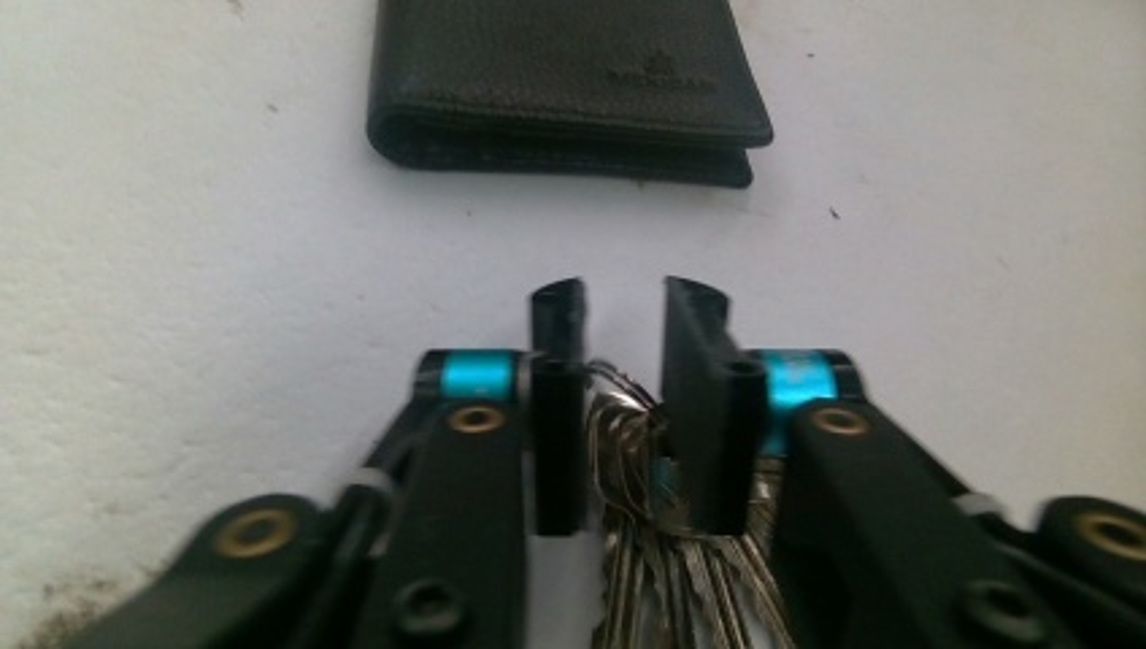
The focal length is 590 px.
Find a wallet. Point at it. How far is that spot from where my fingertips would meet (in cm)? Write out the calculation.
Where the fingertips would meet: at (623, 363), depth ≈ 11.4 cm
Wallet: at (555, 87), depth ≈ 13.2 cm
Forward = object depth - fingertip depth = 13.2 - 11.4 = 1.8 cm
Right of the fingertips ≈ -1.4 cm
Down from the fingertips ≈ -6.1 cm
Straight-line distance = sqrt(forward^2 + right^2 + down^2) = sqrt(1.8^2 + (-1.4)^2 + (-6.1)^2) = 6.5 cm
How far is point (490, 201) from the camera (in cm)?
13.7
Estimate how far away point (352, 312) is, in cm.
11.8
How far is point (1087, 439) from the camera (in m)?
0.14
